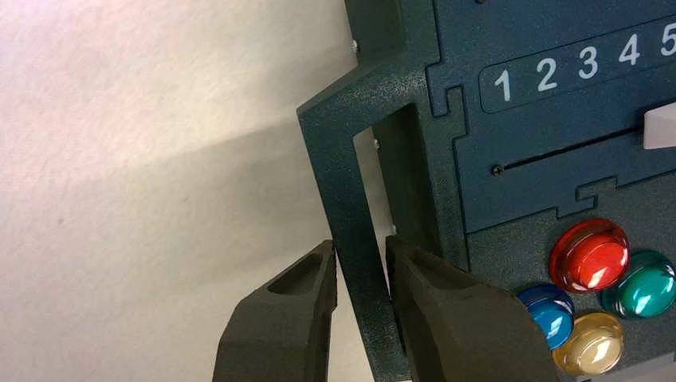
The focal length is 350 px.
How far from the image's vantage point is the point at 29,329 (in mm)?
210

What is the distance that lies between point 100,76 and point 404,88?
0.157 m

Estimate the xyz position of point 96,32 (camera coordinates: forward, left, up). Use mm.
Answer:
(165, 117, 77)

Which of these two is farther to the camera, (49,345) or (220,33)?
(49,345)

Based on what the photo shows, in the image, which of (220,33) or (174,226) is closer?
(220,33)

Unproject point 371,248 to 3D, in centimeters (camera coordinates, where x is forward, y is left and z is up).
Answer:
(12.0, -1.2, -2.0)

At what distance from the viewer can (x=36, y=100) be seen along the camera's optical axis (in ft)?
0.561

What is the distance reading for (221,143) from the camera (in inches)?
7.50

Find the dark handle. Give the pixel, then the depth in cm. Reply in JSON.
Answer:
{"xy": [347, 199], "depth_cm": 11.4}

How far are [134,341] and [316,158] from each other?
0.203 m

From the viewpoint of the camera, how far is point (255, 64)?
0.180m

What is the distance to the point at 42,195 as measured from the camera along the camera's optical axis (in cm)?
18.6

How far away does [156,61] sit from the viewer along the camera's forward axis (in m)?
0.173

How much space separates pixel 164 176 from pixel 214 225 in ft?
0.129

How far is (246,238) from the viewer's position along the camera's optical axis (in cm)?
21.1

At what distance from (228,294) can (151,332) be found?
0.187 ft

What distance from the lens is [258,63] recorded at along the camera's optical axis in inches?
7.10
